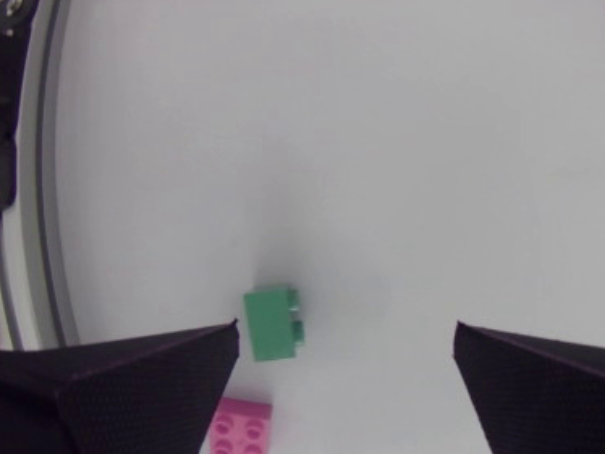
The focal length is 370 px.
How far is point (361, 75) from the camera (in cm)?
19.6
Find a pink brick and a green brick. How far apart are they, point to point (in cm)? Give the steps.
Pink brick: pixel (241, 432), depth ~ 16.4 cm
Green brick: pixel (272, 322), depth ~ 15.6 cm
Gap across the image ~ 6.6 cm
Depth gap = 16.4 - 15.6 = 0.8 cm
Straight-line distance = sqrt(gap across the image**2 + depth gap**2) = sqrt(6.6**2 + 0.8**2) = 6.6 cm
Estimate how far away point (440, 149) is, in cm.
20.1
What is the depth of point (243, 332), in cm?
18.6
